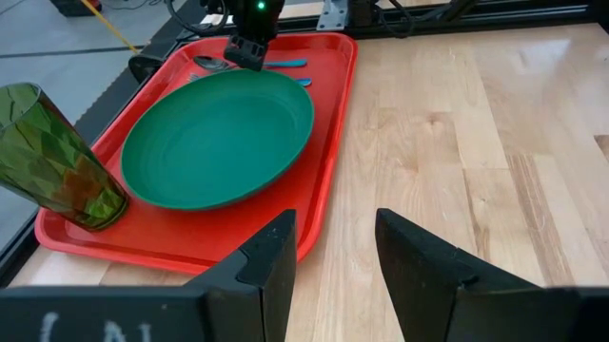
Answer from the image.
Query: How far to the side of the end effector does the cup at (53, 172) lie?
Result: Left: 26 centimetres.
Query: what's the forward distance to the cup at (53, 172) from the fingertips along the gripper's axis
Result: 18 centimetres.
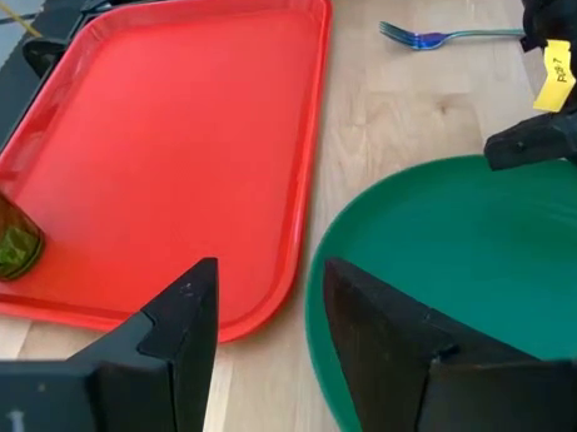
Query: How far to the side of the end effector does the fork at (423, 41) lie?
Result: Right: 18 centimetres.
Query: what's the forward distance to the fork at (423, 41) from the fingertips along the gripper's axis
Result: 35 centimetres.
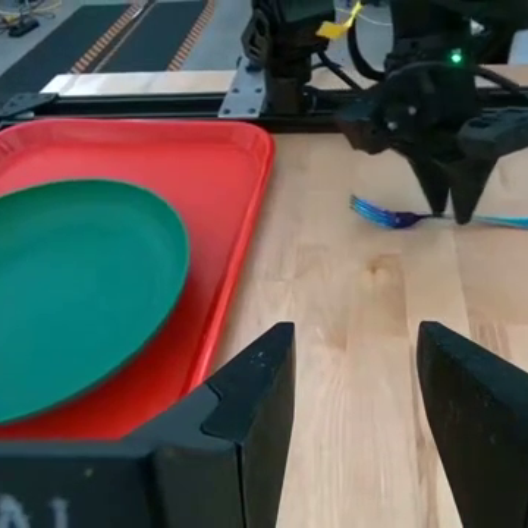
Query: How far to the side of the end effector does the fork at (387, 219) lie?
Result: Right: 6 centimetres.
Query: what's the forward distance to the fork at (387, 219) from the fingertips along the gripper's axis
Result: 34 centimetres.
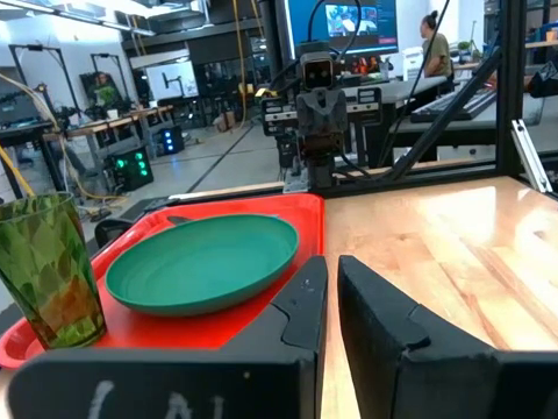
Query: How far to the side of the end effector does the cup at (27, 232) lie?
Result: Left: 26 centimetres.
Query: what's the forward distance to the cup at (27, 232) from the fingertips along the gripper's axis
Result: 22 centimetres.
